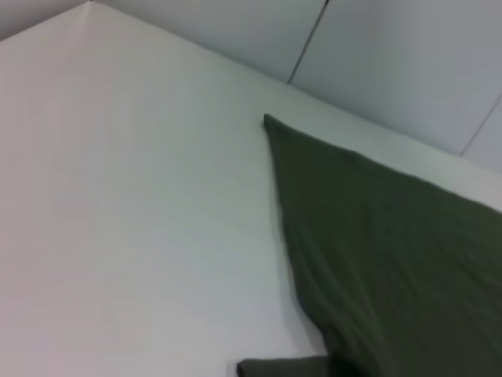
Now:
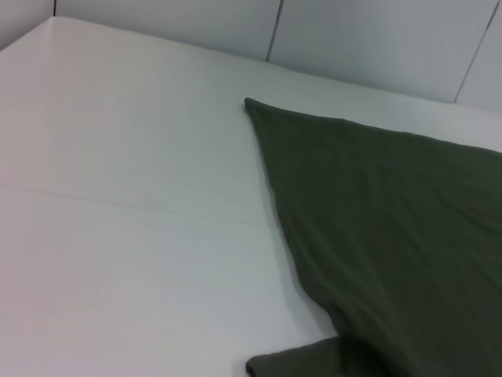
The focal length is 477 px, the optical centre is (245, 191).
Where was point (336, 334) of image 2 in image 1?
[325, 353]
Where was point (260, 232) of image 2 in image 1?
[265, 243]
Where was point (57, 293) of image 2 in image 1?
[65, 263]
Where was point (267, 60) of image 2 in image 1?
[289, 83]
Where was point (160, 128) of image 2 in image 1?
[180, 127]
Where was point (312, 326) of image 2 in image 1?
[304, 340]
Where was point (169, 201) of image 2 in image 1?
[181, 197]
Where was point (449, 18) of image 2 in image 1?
[471, 75]
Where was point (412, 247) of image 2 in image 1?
[409, 284]
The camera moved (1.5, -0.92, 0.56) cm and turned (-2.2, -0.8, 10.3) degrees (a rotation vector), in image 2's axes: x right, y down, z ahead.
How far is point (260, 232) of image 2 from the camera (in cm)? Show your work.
In image 1: (265, 243)
Lens distortion: small
With the camera's turn undone = (265, 243) rotated by (2.2, 0.8, -10.3) degrees = (279, 220)
Shift in x = 279 - 260 = 19 px
Pixels from centre = 279 - 245 = 34 px
Depth = (focal length * move right - pixels from centre * move ahead) / shift = (477 * 1.5 - 34 * 0.56) / 19 = (715.5 - 19.04) / 19 = 696.46 / 19 = 36.7 cm
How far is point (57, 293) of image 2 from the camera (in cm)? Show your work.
In image 1: (65, 263)
Lens distortion: small
With the camera's turn undone = (65, 263) rotated by (2.2, 0.8, -10.3) degrees = (88, 274)
Shift in x = 88 - 57 = 31 px
Pixels from centre = 88 - 245 = -157 px
Depth = (focal length * move right - pixels from centre * move ahead) / shift = (477 * 1.5 - (-157) * 0.56) / 31 = (715.5 - (-87.92)) / 31 = 803.42 / 31 = 25.9 cm
